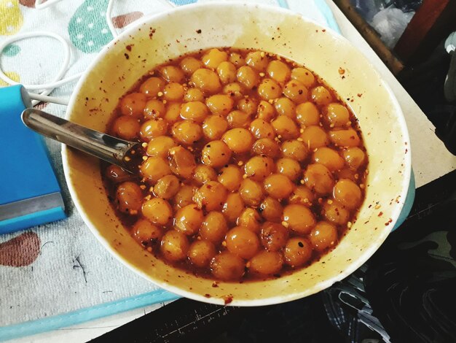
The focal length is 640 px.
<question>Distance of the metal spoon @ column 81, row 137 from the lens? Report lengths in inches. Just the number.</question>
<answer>17.3</answer>
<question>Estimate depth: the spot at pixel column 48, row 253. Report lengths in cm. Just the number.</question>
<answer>47.0</answer>
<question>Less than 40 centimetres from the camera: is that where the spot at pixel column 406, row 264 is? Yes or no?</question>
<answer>no</answer>
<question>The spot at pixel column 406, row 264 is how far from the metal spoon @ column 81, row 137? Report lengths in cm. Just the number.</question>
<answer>28.1</answer>
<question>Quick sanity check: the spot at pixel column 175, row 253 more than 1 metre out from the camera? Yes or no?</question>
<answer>no</answer>
